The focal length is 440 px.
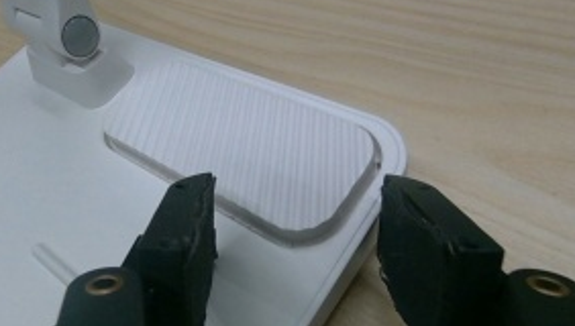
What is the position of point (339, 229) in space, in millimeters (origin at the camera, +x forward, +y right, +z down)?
(94, 11, 14)

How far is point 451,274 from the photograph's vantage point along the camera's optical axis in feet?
0.224

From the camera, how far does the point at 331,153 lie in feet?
0.330

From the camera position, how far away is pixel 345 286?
0.101 m

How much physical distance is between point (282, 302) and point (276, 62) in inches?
4.40

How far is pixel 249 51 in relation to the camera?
183 mm

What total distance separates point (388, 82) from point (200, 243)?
105 millimetres

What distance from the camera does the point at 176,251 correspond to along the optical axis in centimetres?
6.7

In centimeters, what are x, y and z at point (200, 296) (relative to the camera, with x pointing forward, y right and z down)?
(7.7, -1.5, 2.4)

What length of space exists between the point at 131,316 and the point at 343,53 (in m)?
0.137

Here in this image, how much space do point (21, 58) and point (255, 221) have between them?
0.147m

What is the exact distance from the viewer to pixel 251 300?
0.087 m

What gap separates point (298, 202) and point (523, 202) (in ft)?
0.218

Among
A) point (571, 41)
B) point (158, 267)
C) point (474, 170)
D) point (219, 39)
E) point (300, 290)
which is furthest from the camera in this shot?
point (219, 39)

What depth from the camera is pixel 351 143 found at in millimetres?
101

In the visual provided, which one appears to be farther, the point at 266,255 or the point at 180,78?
the point at 180,78

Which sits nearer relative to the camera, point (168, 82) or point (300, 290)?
point (300, 290)

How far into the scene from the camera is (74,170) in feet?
0.430

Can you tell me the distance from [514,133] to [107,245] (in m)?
0.119

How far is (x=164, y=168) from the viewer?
0.116m

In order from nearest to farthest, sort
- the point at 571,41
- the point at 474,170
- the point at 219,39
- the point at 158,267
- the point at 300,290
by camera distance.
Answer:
the point at 158,267 < the point at 300,290 < the point at 474,170 < the point at 571,41 < the point at 219,39

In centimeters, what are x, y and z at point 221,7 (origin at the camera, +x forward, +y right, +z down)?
(20.7, -3.1, -7.2)

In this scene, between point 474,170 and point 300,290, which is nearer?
point 300,290
